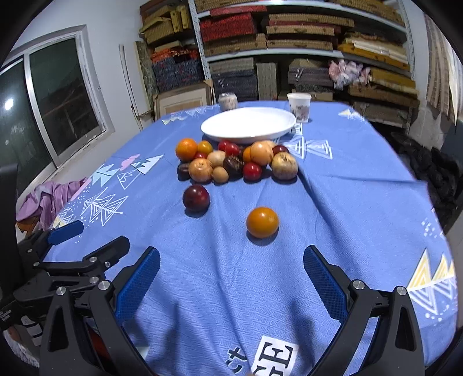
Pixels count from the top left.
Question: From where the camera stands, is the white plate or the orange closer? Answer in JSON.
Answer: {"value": "orange"}

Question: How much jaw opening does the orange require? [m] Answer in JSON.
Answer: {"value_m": 0.040}

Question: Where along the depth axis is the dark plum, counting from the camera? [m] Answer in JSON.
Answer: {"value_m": 0.256}

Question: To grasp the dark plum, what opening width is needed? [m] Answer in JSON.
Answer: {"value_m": 0.040}

